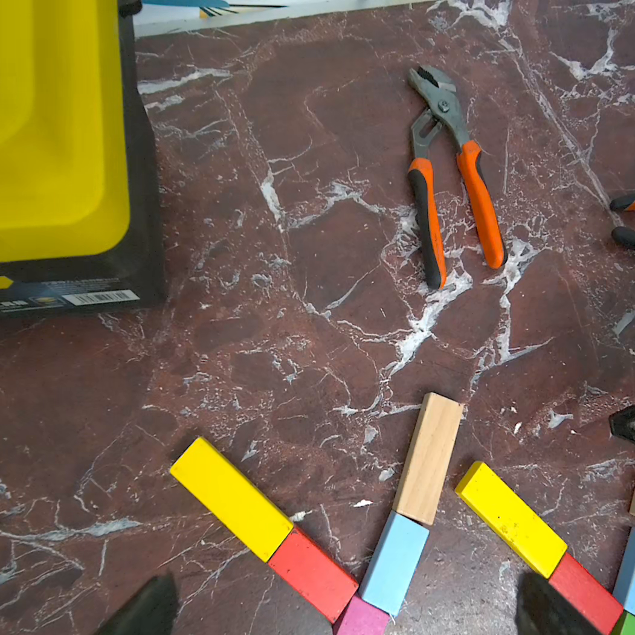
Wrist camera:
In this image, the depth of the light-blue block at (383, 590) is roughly 0.289 m.
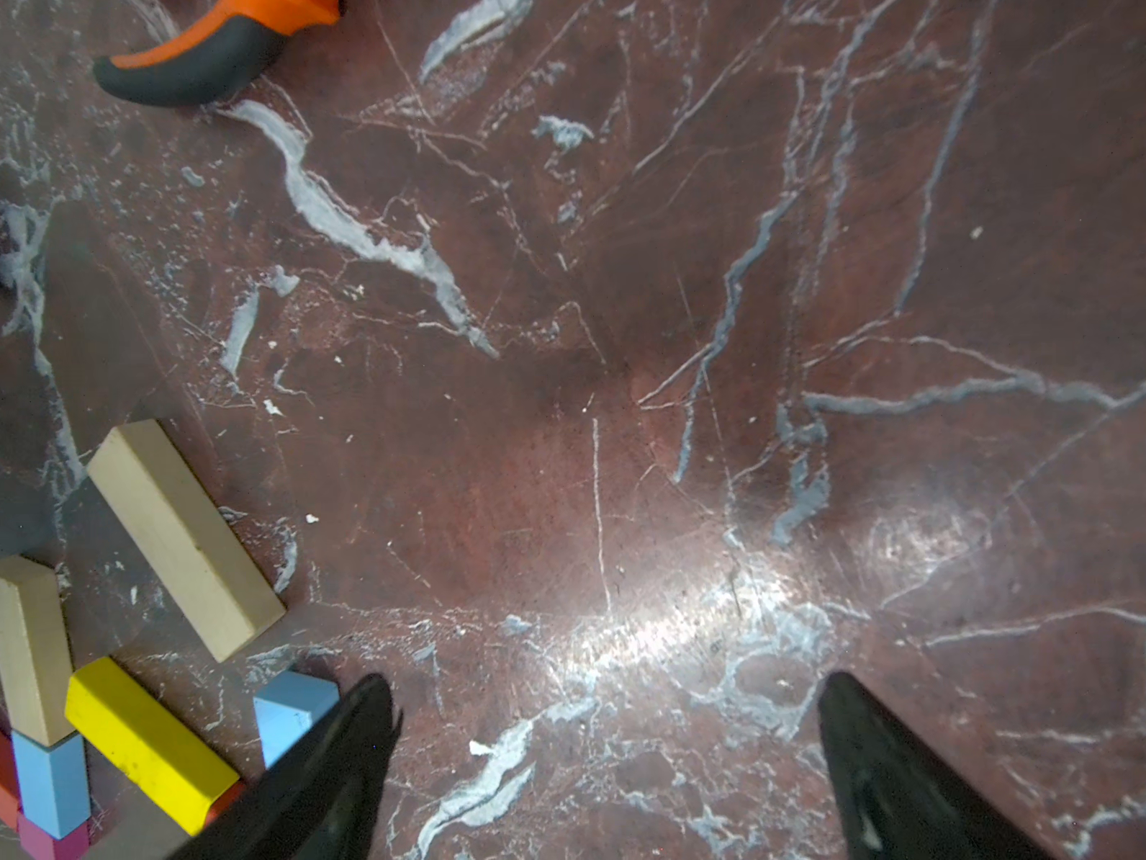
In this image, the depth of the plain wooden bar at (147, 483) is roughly 0.184 m.
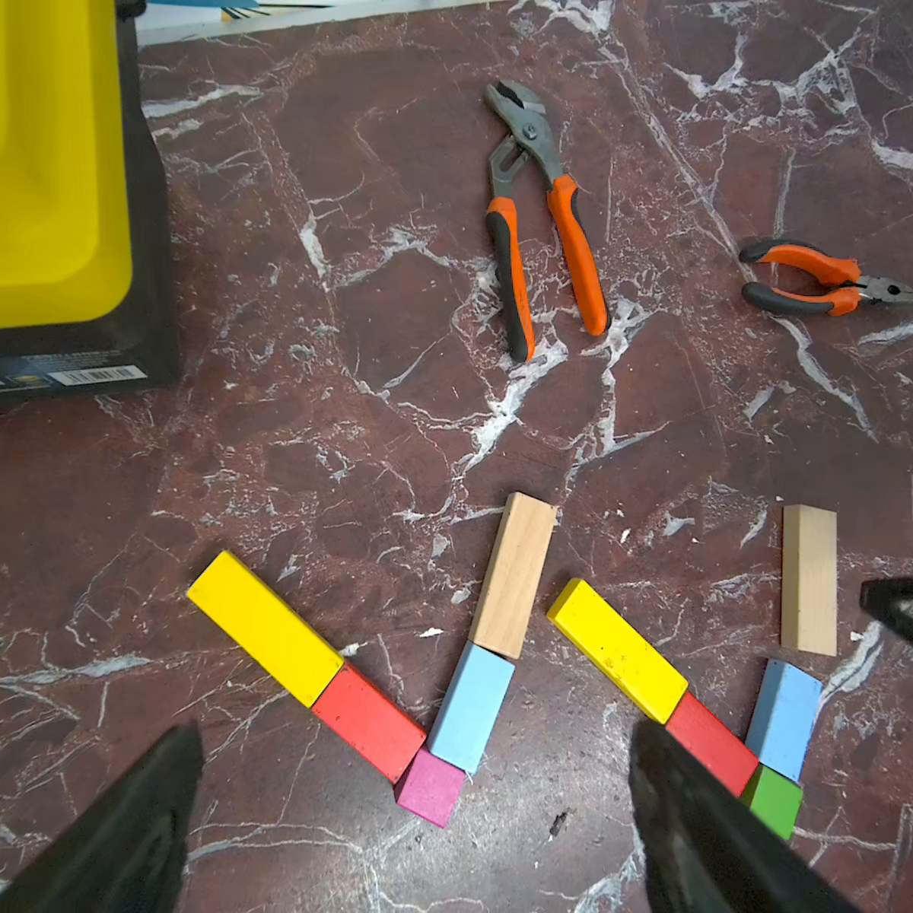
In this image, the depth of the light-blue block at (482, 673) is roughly 0.299 m.
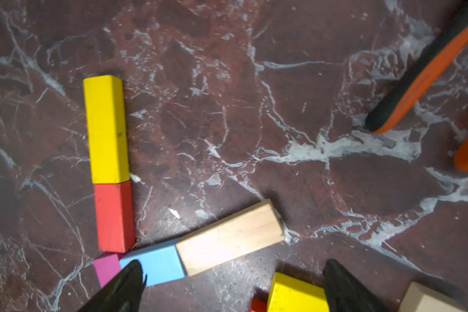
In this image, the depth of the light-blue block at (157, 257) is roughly 0.179 m.
